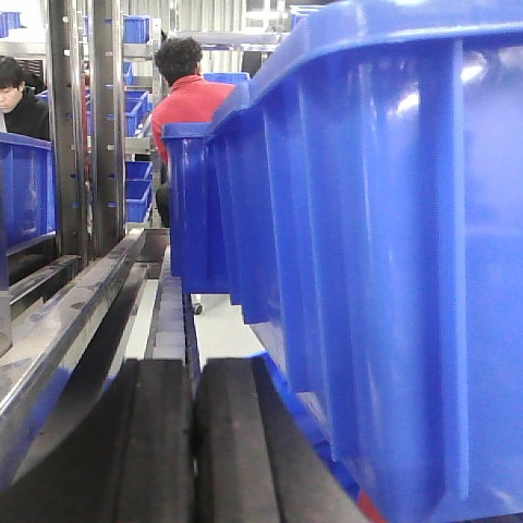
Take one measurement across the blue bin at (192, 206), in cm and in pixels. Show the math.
True size ≈ 17.6 cm
Edges: (183, 123), (202, 292)
Size in the image = √((202 − 183)² + (292 − 123)²) = 170 px
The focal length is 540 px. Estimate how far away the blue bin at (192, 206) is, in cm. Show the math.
Distance = focal length × true size ÷ size in the image = 540 × 17.6 ÷ 170 = 55.9 cm
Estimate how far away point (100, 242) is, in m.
1.00
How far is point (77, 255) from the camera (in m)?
0.94
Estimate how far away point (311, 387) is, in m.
0.24
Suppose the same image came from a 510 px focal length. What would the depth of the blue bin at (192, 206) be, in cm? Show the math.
Distance = focal length × true size ÷ size in the image = 510 × 17.6 ÷ 170 = 52.8 cm
